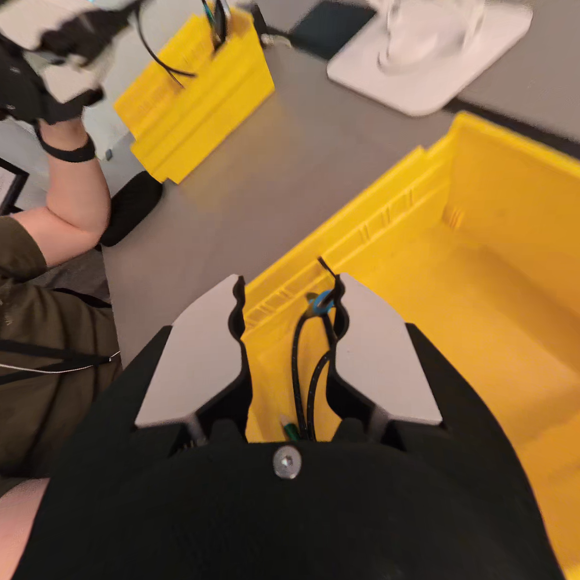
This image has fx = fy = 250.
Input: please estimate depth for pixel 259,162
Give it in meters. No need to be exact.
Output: Maybe 0.42 m.
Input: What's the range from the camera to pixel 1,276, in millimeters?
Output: The camera is 419 mm from pixel 1,276.
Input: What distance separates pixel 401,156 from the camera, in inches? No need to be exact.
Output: It's 12 in away.
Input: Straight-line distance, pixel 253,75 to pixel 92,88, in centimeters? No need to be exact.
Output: 28 cm
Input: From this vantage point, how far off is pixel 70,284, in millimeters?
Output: It's roughly 2063 mm from the lens.
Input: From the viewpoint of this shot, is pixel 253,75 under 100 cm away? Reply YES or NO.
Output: YES
